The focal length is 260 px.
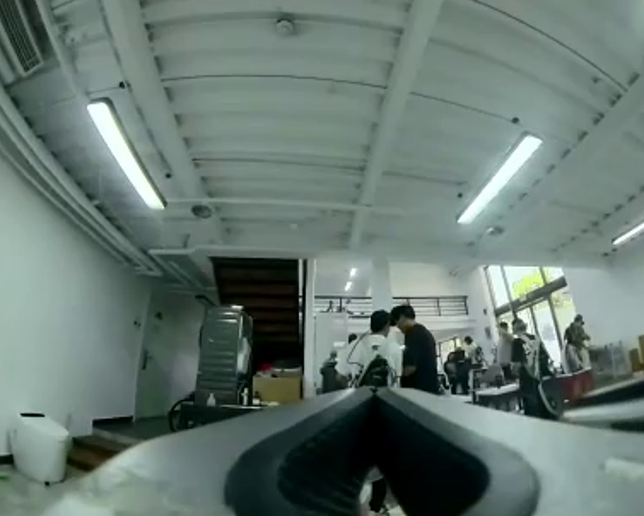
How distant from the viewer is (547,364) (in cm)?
211.2

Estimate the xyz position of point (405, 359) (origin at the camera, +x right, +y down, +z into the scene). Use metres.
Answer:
(0.666, 0.842, 1.947)

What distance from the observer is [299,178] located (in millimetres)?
2403

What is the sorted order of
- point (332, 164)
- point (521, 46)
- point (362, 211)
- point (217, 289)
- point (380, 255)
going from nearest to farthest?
point (521, 46)
point (332, 164)
point (362, 211)
point (380, 255)
point (217, 289)

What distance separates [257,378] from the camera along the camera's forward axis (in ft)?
8.428

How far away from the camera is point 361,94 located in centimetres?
159.6

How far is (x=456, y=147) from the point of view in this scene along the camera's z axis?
190.6 cm

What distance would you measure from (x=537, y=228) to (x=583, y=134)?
172.6cm

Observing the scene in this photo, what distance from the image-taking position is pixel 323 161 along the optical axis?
2.198m

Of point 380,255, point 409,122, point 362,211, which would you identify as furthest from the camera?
point 380,255

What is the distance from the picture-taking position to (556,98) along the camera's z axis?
1.274 m

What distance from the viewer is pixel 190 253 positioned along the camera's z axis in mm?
3192

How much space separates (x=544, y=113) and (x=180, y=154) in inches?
117.72

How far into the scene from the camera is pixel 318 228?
3162 millimetres

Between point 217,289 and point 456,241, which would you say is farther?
point 217,289

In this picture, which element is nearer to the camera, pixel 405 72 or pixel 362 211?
pixel 405 72

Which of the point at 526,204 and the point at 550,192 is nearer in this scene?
the point at 550,192

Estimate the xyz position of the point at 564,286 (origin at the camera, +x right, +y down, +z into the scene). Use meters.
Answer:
(5.635, 0.686, 4.429)

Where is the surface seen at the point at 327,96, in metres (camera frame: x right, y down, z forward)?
(0.005, -1.123, 1.630)

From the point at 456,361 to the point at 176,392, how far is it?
4644 mm

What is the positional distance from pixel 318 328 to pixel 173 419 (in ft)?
8.166

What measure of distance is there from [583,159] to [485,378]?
3.278 meters

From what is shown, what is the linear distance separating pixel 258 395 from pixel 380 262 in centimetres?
209.8
